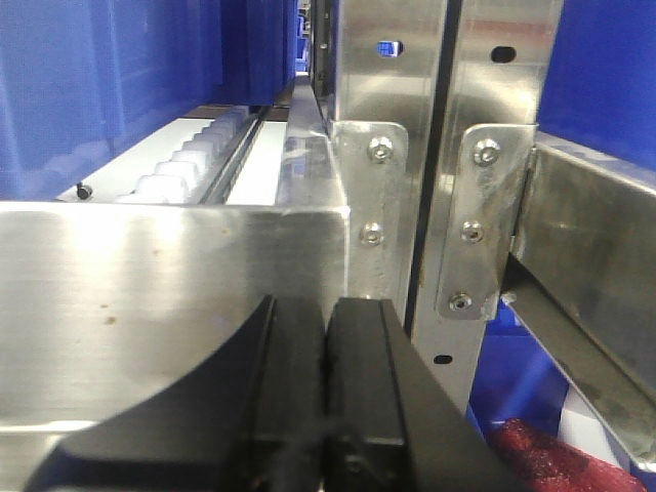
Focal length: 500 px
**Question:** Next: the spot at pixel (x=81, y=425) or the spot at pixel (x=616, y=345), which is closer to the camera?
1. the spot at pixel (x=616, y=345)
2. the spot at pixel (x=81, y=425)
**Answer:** 2. the spot at pixel (x=81, y=425)

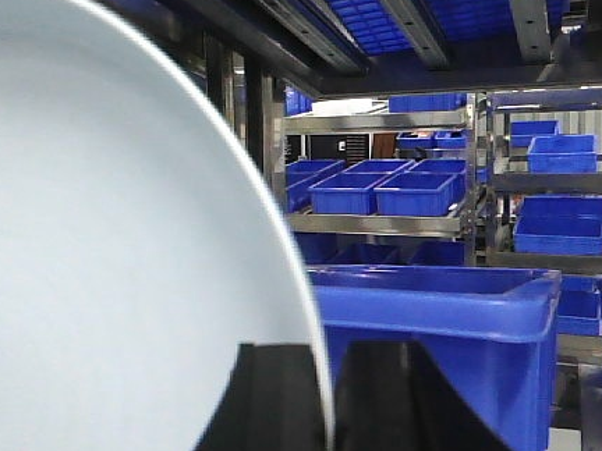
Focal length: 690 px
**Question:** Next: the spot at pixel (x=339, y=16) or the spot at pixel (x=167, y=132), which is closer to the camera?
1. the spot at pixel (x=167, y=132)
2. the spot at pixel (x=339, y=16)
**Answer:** 1. the spot at pixel (x=167, y=132)

